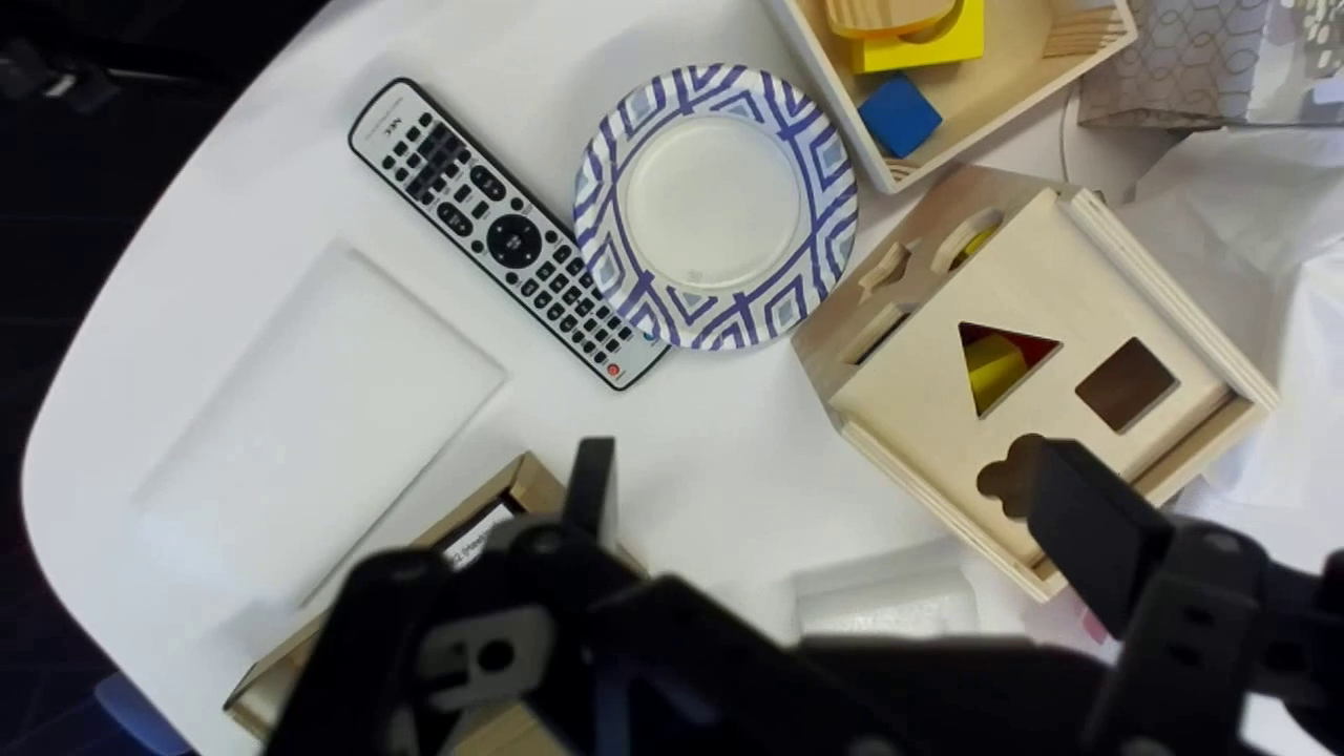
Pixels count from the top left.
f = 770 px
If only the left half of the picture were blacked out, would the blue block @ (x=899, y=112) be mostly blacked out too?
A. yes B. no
B
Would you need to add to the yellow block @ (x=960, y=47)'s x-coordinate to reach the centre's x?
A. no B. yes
A
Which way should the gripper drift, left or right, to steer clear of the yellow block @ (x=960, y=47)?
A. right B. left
B
